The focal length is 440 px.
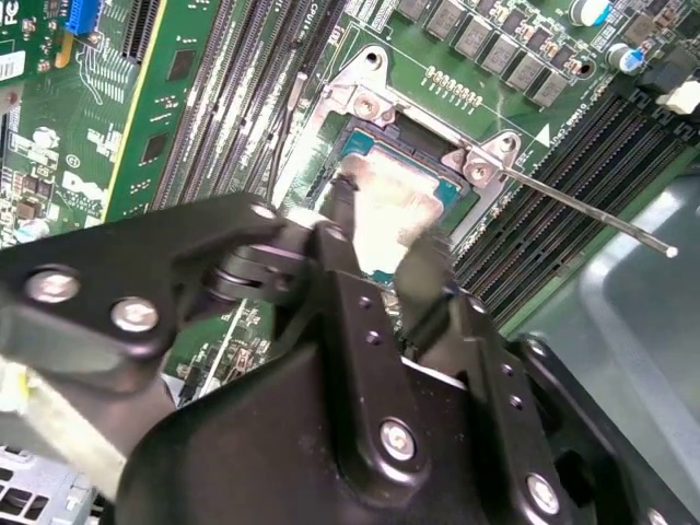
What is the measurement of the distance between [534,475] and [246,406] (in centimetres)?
4.7

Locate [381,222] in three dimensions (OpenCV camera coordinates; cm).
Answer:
(1.3, -1.4, 16.7)

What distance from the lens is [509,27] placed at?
0.134 m

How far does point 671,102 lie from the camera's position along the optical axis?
0.130 meters

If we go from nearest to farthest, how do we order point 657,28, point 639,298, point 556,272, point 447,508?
point 447,508, point 657,28, point 639,298, point 556,272

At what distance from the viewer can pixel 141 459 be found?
0.174 feet

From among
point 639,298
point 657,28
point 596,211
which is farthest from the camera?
point 639,298

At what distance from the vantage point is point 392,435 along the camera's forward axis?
6.2cm

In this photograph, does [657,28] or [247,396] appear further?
[657,28]

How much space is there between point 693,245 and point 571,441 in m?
0.099

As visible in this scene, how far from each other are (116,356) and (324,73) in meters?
0.115

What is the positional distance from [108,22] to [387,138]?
0.098m

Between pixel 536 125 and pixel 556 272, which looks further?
pixel 556 272

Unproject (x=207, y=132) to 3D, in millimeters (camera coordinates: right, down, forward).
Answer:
(-50, -45, 154)

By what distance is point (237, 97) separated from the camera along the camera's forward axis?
147 millimetres

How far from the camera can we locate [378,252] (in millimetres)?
174

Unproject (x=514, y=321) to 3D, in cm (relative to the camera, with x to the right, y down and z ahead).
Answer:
(7.7, 2.8, 19.9)

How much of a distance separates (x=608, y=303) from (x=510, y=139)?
0.076 meters

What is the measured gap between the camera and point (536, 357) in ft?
0.360

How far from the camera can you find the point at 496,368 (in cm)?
9.2

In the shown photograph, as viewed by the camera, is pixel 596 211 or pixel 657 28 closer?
pixel 596 211

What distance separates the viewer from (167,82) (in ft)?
0.419

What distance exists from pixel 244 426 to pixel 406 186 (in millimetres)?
116
